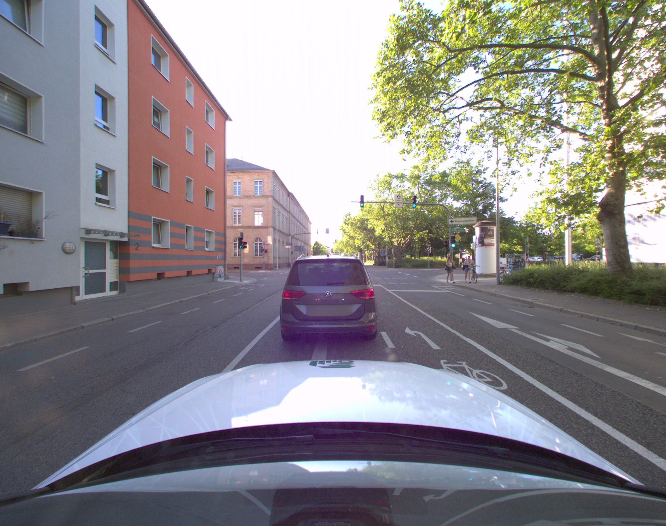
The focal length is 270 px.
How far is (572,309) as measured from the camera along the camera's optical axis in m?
8.27

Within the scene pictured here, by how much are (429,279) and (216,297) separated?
50.8ft

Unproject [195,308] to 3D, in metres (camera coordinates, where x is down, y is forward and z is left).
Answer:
(1.49, 8.94, 4.57)

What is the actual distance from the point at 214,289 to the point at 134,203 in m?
5.14

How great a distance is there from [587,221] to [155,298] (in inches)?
743

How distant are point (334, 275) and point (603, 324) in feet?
23.0

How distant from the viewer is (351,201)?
19495 millimetres

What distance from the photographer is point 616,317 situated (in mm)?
7173

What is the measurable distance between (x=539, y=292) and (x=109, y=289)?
1742cm

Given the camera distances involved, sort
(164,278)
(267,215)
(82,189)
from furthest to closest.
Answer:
1. (267,215)
2. (164,278)
3. (82,189)

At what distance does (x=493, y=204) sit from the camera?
127 feet

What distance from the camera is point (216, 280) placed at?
18.6m

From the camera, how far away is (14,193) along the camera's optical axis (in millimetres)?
7099

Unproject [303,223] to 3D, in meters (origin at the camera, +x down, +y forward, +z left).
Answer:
(-9.90, 68.51, 7.69)

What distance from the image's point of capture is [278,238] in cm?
4085

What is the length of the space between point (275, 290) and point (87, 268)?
736cm

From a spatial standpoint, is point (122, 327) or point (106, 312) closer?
point (122, 327)

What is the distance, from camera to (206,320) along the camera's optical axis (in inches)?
273

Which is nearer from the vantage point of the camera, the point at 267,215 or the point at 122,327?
the point at 122,327

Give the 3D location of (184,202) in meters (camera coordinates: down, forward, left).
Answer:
(-3.30, 14.69, 8.23)

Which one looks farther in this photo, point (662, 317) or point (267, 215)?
point (267, 215)

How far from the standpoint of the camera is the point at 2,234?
21.5 feet

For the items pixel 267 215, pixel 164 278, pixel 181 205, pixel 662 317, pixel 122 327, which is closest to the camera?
pixel 122 327
